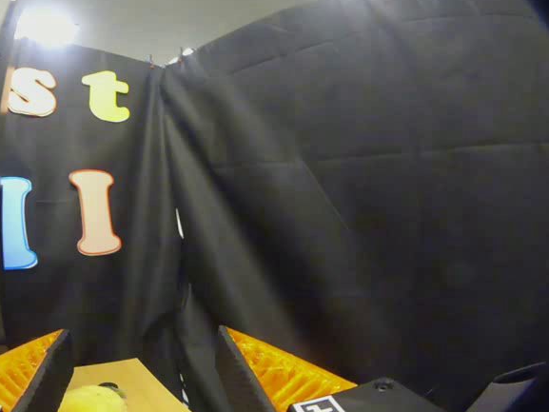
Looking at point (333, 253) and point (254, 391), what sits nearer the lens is point (254, 391).
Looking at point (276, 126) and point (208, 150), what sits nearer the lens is point (276, 126).
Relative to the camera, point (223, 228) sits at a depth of 987 mm.
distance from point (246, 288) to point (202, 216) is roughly 324 mm
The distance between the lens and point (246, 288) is 901 mm.
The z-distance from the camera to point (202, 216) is 1024 mm.
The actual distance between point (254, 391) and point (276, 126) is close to 888 mm.
